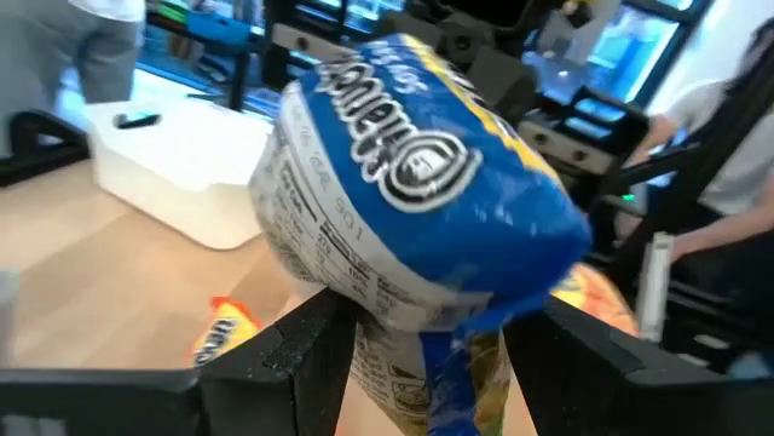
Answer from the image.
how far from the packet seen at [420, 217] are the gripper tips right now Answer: That's about 44 millimetres.
